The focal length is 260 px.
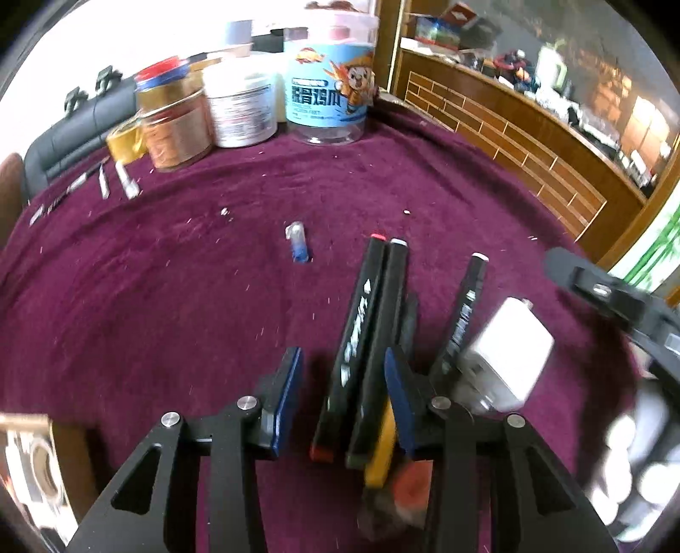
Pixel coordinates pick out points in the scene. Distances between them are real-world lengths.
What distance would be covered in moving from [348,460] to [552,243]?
0.905 feet

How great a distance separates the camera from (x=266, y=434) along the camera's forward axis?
0.066m

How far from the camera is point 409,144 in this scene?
26.5 cm

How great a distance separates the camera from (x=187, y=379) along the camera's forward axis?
126mm

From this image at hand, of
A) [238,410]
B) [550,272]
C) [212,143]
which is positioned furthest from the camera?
[212,143]

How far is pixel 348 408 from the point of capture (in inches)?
4.57

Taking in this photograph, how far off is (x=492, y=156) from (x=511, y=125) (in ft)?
0.456

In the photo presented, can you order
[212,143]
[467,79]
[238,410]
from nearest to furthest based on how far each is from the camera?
[238,410], [212,143], [467,79]

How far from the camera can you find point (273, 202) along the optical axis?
207mm

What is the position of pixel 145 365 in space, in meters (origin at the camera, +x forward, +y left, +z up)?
(0.125, 0.123, -0.049)

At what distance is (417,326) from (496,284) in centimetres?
8.4

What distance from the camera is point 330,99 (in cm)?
21.7

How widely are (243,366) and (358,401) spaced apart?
0.066 metres

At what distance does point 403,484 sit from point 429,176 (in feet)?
0.872

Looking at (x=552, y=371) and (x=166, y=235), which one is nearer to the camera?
(x=552, y=371)

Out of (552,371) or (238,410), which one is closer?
(238,410)

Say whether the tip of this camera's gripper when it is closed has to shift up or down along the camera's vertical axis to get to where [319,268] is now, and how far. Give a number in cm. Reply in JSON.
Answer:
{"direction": "up", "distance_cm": 4.8}

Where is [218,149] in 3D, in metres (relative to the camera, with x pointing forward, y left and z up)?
(0.256, 0.147, 0.165)

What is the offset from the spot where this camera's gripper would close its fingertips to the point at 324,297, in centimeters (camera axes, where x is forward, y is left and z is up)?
(3.3, 1.0, 2.9)

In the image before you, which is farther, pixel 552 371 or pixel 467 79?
pixel 467 79

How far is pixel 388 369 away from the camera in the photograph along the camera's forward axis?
0.350ft

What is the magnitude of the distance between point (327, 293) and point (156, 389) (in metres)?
0.125

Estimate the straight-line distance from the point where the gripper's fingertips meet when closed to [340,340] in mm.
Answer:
10

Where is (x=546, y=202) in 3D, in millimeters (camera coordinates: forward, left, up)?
(595, -642, 266)

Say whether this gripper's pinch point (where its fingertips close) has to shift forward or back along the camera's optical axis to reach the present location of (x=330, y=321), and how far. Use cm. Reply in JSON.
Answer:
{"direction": "forward", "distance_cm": 2.4}

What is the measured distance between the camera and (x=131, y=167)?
0.241 metres

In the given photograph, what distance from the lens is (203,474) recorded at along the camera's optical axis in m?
0.097
